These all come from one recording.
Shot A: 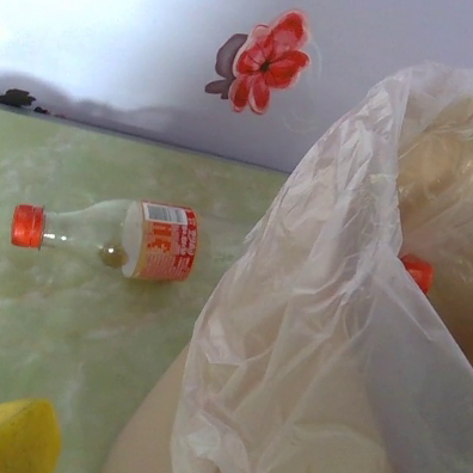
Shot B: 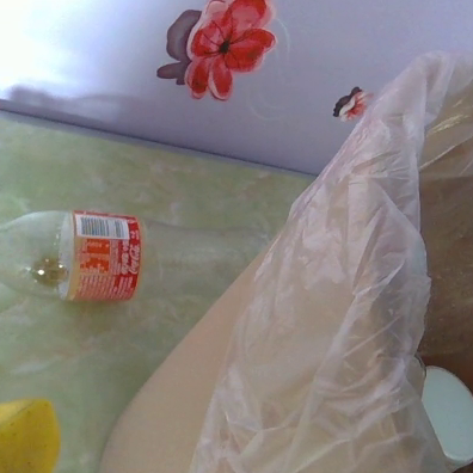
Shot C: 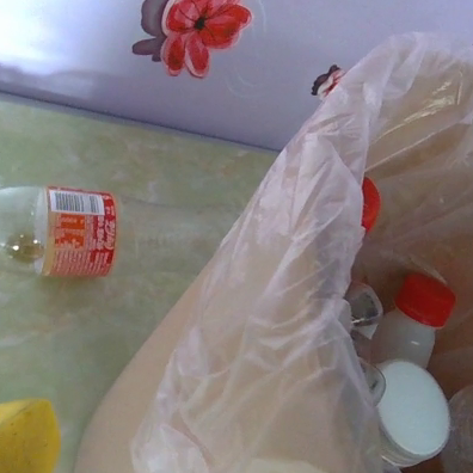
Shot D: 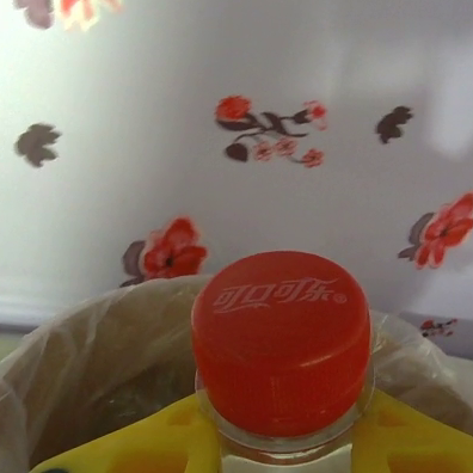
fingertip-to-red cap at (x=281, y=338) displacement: Left 0.1 cm, up 2.7 cm and back 1.5 cm.
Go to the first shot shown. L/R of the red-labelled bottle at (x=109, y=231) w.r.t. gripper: Left.
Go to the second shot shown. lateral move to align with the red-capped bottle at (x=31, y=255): Left 17.4 cm.
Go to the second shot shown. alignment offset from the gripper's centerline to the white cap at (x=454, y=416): Right 6.7 cm and down 7.7 cm.
